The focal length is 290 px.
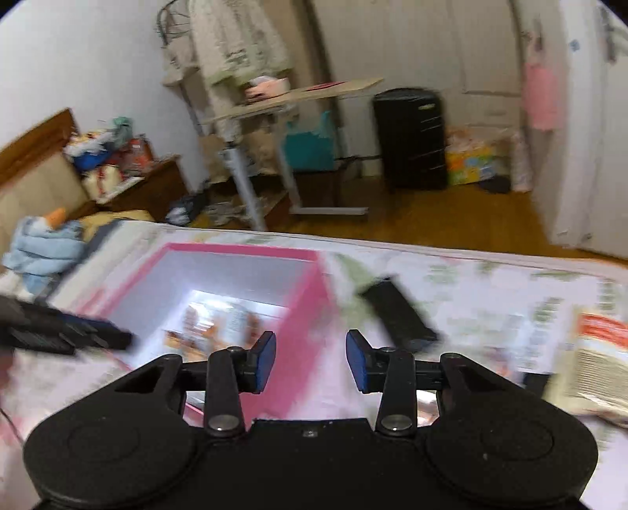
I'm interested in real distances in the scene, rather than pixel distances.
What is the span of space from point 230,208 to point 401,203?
3.235ft

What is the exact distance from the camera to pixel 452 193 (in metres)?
1.389

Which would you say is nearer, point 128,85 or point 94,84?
point 94,84

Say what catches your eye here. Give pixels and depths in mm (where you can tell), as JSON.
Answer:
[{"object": "wheeled side table", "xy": [291, 102], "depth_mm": 800}, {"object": "bedspread", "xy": [491, 306], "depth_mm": 320}, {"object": "black cabinet", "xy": [412, 137], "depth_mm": 1271}, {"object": "large red-and-white bag", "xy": [597, 369]}, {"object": "blue cloth", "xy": [43, 247]}]

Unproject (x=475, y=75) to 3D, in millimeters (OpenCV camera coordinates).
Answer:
(871, -1033, 1085)

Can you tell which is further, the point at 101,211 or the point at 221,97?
the point at 221,97

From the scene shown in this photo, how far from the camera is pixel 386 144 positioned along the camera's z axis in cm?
134.9

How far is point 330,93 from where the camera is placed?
2.432 ft

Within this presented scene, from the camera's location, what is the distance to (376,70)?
1262mm

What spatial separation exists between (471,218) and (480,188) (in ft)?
1.093

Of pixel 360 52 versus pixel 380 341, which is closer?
pixel 380 341

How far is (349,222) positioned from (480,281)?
1.059 m

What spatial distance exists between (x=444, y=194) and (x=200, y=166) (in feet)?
5.154

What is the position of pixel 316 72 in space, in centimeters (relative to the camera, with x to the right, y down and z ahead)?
(4.6, -117.4, 142.5)

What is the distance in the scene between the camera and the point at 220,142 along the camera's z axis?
163.2 centimetres

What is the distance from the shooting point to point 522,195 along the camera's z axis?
4.069 ft

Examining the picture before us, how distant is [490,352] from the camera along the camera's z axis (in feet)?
0.903

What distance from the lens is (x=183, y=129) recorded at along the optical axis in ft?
5.428
